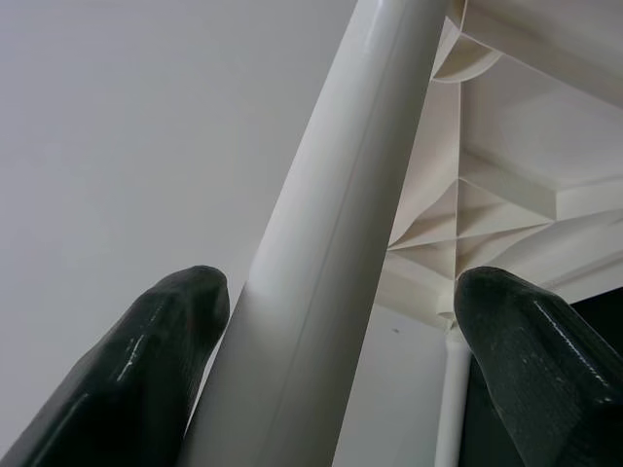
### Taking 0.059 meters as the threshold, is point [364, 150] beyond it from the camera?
Yes.

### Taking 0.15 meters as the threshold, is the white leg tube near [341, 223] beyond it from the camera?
No.

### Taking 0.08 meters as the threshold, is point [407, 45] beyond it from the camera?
Yes.

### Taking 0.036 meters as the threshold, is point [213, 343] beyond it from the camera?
Yes.

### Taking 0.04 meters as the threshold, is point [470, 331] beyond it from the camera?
Yes.

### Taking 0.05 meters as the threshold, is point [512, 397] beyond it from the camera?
Yes.

